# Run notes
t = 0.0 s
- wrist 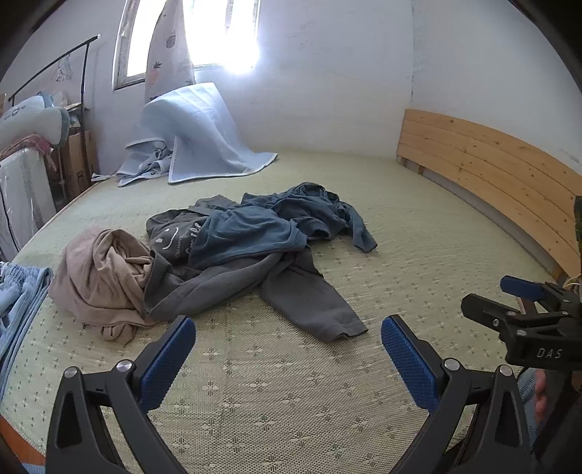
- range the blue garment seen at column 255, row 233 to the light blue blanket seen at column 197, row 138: 73.3 centimeters
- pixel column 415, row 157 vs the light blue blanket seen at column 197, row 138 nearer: the light blue blanket seen at column 197, row 138
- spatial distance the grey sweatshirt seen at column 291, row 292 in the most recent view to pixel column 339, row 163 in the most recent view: 96.2 centimeters
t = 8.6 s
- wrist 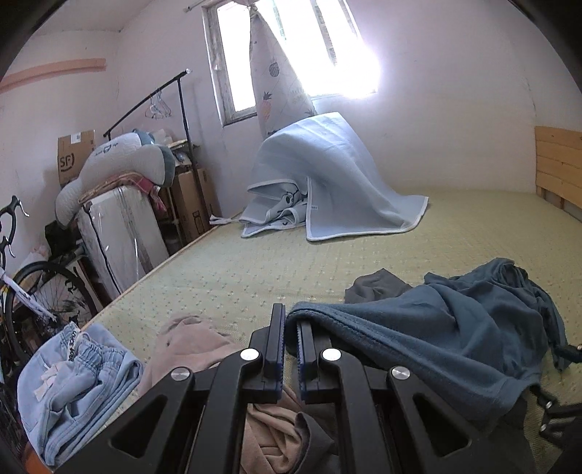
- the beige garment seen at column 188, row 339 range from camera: 26.1 centimeters
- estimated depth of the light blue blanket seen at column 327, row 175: 77.8 centimeters
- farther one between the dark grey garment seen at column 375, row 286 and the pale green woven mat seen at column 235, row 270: the pale green woven mat
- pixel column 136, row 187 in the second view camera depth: 82.8 centimeters
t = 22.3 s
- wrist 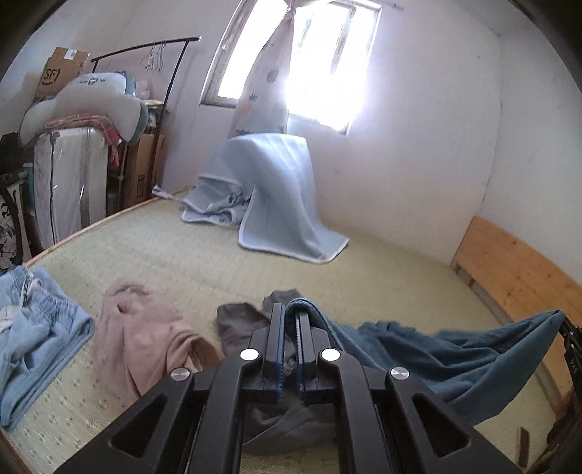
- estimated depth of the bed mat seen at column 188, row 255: 61.2 centimeters
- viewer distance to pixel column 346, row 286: 71.0 centimeters
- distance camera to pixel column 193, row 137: 118.4 centimeters
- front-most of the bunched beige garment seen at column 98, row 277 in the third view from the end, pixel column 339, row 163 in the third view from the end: the bunched beige garment seen at column 98, row 277 in the third view from the end
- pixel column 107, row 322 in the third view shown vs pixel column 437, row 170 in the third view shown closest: pixel column 107, row 322 in the third view shown
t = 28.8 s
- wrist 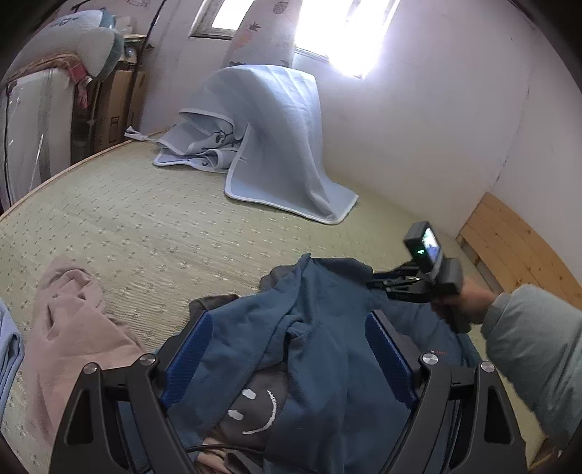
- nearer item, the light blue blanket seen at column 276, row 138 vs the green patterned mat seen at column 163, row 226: the green patterned mat
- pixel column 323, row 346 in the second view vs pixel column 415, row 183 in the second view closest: pixel column 323, row 346 in the second view
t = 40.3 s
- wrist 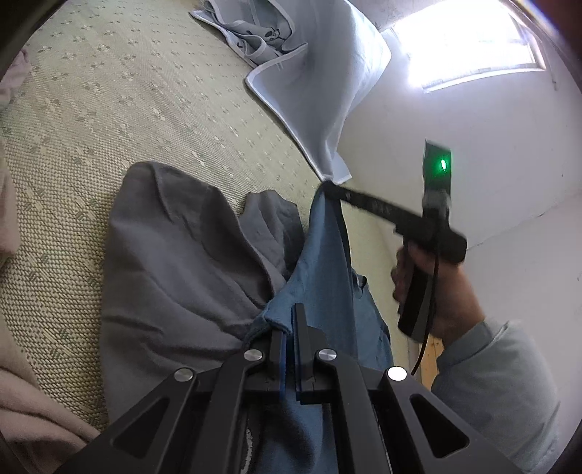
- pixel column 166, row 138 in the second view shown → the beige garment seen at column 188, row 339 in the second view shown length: 147.9 centimeters
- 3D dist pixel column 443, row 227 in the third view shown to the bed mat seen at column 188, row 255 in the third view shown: 153.6 centimeters
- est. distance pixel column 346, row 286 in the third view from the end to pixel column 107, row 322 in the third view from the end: 66.5 centimeters
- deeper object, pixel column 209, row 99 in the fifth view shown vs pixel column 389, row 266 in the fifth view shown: pixel column 389, row 266 in the fifth view shown
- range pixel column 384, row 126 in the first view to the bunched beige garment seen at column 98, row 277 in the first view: 171.6 centimeters
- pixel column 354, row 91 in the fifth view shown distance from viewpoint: 47.2 centimeters
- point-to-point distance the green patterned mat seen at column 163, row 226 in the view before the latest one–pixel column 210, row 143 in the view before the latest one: 41.0 centimeters
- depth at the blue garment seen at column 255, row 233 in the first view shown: 35.7 centimeters
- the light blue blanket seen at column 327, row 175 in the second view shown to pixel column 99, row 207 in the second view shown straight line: 94.2 centimeters
